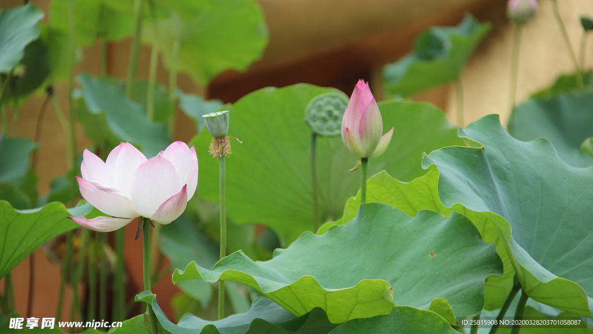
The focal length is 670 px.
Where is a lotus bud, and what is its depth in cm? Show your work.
Location: (364, 124)
Edges: (358, 80), (369, 157)
Span in pixels = √((369 - 358)² + (157 - 80)²) = 78 px
Physical span ≈ 10.8 cm
Depth = focal length · physical span / span in pixels = 670 · 10.8 / 78 = 92.8 cm
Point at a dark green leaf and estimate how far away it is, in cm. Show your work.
Location: (372, 267)
Edges: (173, 277), (498, 260)
Span in pixels = √((498 - 173)² + (277 - 260)²) = 325 px
Physical span ≈ 44.9 cm
Depth = focal length · physical span / span in pixels = 670 · 44.9 / 325 = 92.6 cm
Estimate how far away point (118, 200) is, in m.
0.82
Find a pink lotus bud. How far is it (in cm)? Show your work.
Location: (137, 185)
Edges: (69, 217), (196, 172)
Span in pixels = √((196 - 69)² + (217 - 172)²) = 135 px
Physical span ≈ 16.7 cm
Depth = focal length · physical span / span in pixels = 670 · 16.7 / 135 = 82.9 cm
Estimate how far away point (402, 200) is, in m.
1.09
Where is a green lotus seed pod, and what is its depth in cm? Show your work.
Location: (326, 113)
Edges: (314, 133), (340, 91)
Span in pixels = √((340 - 314)² + (133 - 91)²) = 49 px
Physical span ≈ 8.9 cm
Depth = focal length · physical span / span in pixels = 670 · 8.9 / 49 = 121.7 cm
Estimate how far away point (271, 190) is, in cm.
147.1
